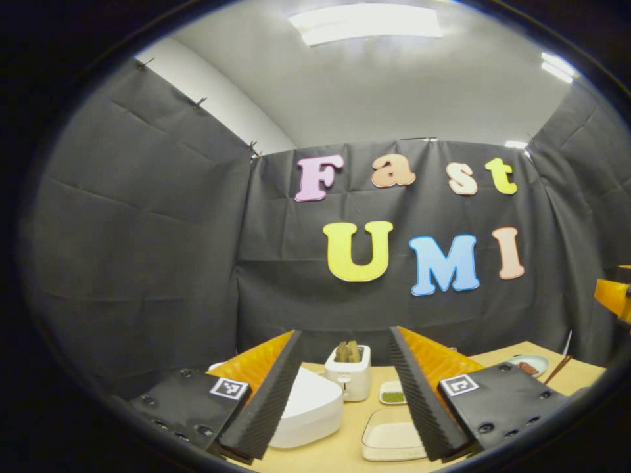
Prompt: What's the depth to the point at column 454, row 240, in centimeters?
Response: 88.2 centimetres

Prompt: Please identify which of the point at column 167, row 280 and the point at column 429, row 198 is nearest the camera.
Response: the point at column 167, row 280

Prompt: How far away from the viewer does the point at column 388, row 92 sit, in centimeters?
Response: 181.8 centimetres

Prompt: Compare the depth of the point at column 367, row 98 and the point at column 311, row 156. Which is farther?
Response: the point at column 367, row 98

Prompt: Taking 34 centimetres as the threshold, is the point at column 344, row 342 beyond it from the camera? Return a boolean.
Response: true

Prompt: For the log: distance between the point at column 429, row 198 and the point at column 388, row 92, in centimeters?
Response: 191.9 centimetres

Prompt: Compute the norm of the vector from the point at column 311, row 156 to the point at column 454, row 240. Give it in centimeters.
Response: 111.7 centimetres

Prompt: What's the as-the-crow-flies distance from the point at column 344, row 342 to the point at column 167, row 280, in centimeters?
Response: 85.0 centimetres

